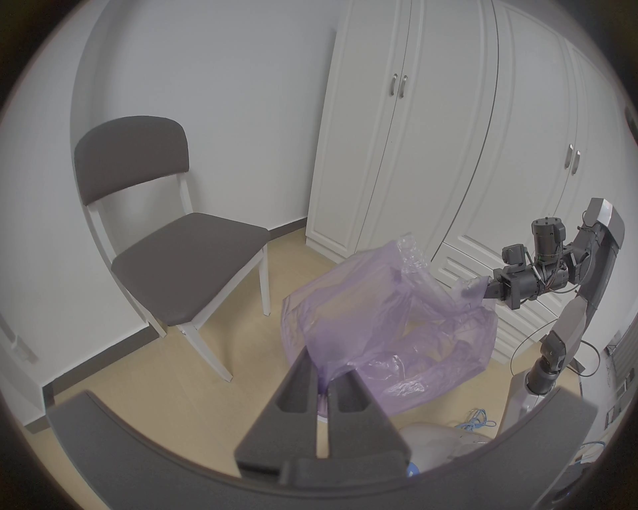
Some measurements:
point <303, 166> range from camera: 1.179 metres
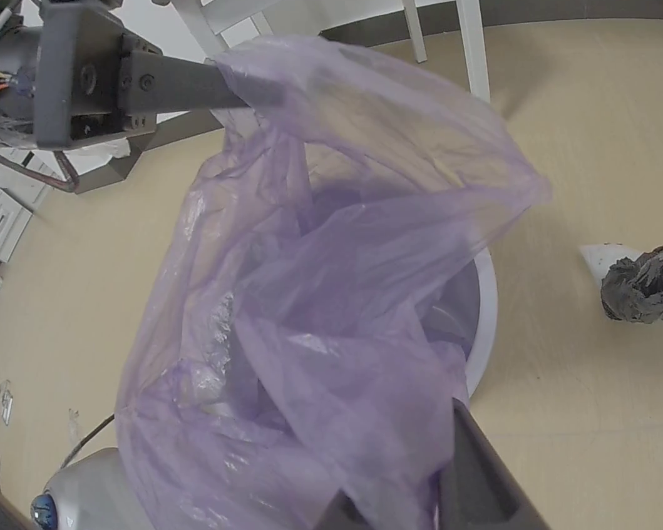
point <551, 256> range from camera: 0.383 metres
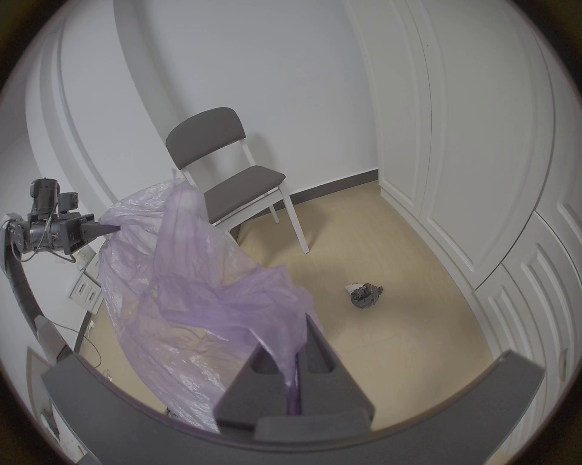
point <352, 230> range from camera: 0.841 metres
